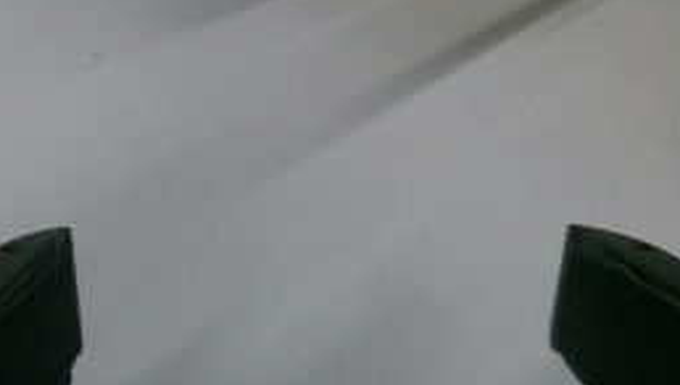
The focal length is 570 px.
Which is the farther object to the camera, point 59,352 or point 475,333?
point 475,333

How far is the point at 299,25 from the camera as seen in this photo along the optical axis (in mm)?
208

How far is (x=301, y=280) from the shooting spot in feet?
0.462

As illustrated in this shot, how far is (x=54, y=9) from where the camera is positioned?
0.196m

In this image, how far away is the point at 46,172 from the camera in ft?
0.491

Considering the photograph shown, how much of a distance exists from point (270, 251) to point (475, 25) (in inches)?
4.97

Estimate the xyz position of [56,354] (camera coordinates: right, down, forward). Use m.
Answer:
(-0.040, 0.023, 0.074)

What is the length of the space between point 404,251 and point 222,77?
83 millimetres

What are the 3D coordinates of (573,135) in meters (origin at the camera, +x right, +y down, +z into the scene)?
(0.070, -0.017, 0.189)

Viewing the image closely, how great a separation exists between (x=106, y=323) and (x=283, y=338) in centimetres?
4.1

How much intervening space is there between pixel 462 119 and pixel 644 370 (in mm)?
119

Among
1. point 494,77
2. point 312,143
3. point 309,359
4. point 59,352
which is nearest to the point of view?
point 59,352

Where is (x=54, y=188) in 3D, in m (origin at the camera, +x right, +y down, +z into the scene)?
(-0.078, -0.001, 0.147)

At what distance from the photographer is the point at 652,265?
0.077m

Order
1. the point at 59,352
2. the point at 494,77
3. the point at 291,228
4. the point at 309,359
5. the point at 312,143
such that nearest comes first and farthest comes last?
the point at 59,352
the point at 309,359
the point at 291,228
the point at 312,143
the point at 494,77

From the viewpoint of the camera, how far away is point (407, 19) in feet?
0.713

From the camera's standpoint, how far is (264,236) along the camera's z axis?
0.484 ft

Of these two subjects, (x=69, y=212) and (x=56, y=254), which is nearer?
(x=56, y=254)

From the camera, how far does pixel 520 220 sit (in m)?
0.164

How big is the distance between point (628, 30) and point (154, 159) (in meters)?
0.180

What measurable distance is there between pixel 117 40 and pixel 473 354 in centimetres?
15.0

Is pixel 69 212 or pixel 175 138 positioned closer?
pixel 69 212

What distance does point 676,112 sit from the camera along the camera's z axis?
0.203m
